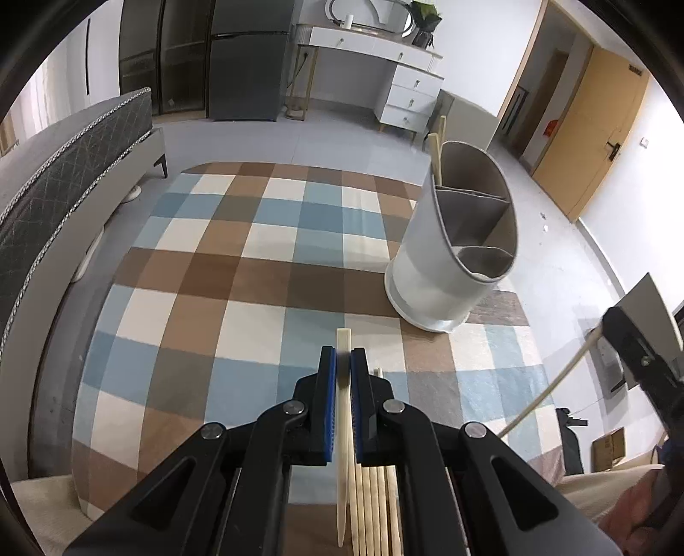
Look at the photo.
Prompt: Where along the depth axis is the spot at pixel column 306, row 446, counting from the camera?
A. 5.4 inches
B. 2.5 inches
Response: B. 2.5 inches

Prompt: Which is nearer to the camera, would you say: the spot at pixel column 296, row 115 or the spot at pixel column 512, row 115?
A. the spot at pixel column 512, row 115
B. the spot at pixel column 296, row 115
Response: B. the spot at pixel column 296, row 115

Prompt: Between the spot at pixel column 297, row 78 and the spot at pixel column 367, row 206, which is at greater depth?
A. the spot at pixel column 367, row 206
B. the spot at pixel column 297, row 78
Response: B. the spot at pixel column 297, row 78

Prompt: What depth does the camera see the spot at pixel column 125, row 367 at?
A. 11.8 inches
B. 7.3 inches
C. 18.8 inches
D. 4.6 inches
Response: B. 7.3 inches

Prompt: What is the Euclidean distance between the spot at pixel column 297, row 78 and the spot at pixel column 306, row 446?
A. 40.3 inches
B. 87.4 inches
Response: B. 87.4 inches

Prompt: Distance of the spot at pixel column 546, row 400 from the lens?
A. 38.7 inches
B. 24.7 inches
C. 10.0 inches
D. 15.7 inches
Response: C. 10.0 inches

